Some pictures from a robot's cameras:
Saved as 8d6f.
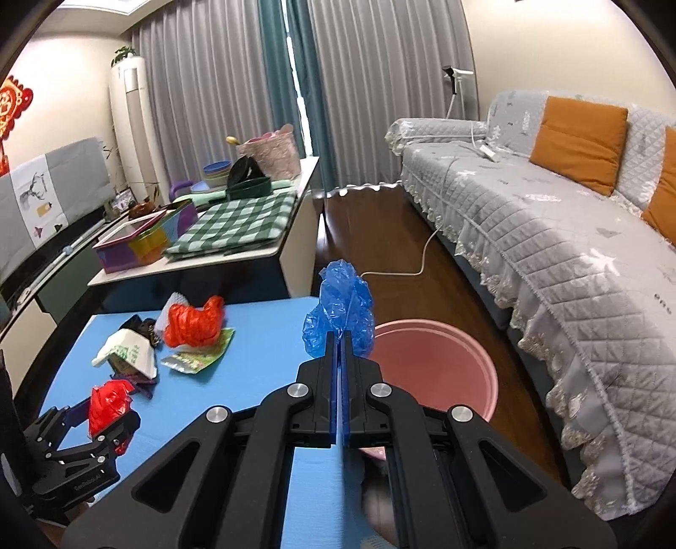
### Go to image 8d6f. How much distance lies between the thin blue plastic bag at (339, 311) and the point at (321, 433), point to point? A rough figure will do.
82 mm

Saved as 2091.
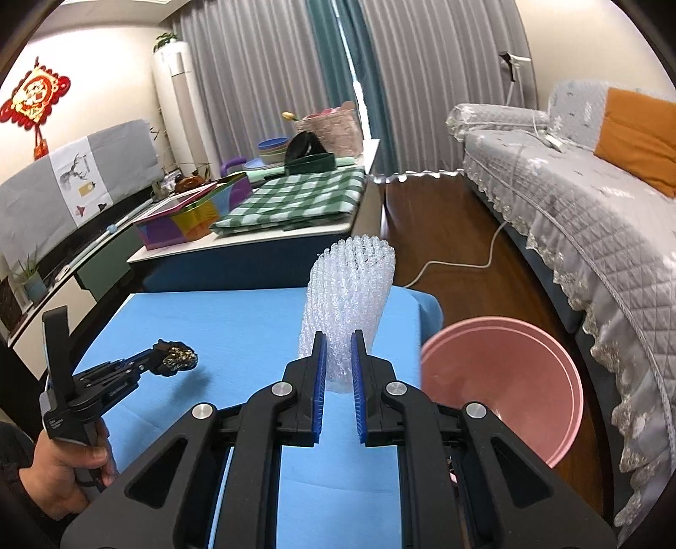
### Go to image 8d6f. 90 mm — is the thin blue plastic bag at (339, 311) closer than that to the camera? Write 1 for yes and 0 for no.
0

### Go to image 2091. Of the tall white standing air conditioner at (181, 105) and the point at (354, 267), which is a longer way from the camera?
the tall white standing air conditioner at (181, 105)

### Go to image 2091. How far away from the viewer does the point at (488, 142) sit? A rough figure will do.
919 mm

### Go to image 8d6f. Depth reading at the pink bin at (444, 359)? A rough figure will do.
420 mm

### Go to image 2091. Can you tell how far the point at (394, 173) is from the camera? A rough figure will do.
1989 mm

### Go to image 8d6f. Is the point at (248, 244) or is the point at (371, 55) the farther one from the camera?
the point at (371, 55)

